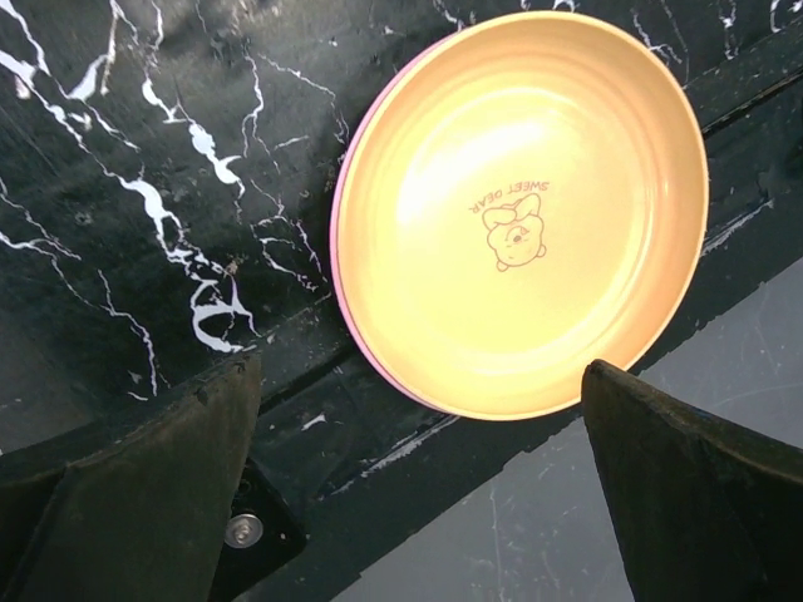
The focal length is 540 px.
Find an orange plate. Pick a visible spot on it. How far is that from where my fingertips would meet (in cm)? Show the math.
Where the fingertips would meet: pixel (418, 371), depth ≈ 14.9 cm
Orange plate: pixel (520, 226), depth ≈ 28.7 cm
Forward = object depth - fingertip depth = 28.7 - 14.9 = 13.8 cm
Right of the fingertips ≈ 5.2 cm
Down from the fingertips ≈ -6.0 cm
Straight-line distance = √(forward² + right² + down²) = √(13.8² + 5.2² + (-6.0)²) = 15.9 cm
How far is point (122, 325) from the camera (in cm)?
24.2
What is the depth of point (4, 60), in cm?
20.4
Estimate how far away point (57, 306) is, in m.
0.231
